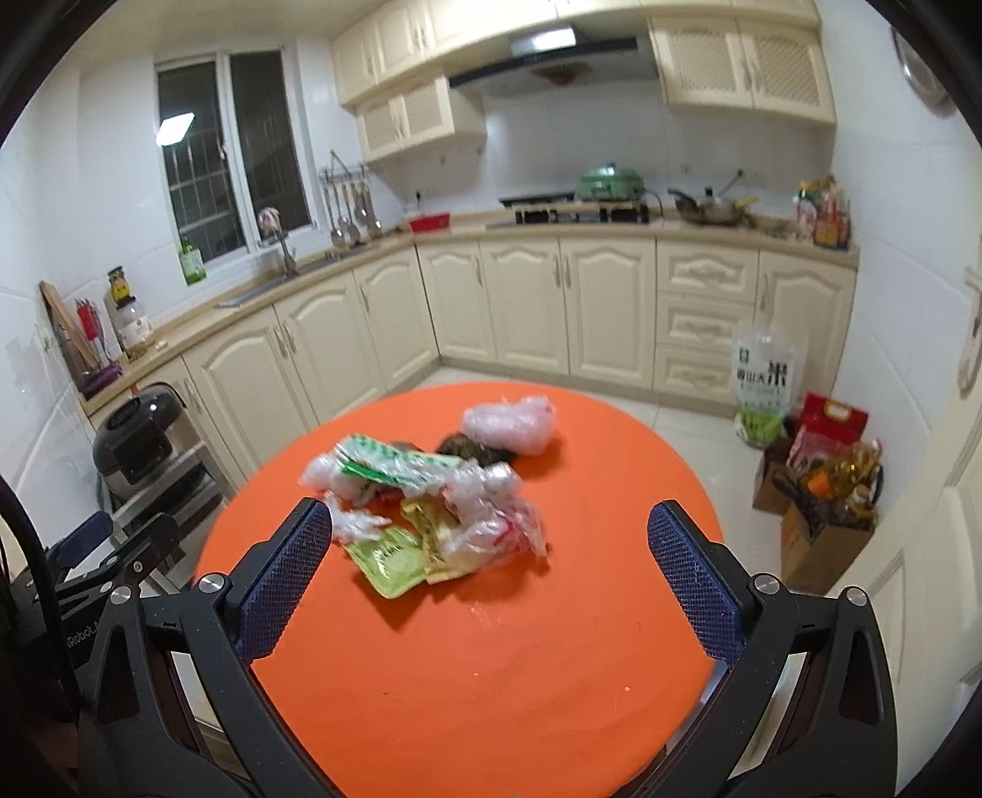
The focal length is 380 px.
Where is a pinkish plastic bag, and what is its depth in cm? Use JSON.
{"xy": [520, 428], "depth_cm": 38.5}
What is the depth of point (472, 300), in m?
1.797
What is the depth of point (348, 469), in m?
0.348
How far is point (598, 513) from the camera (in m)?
0.326
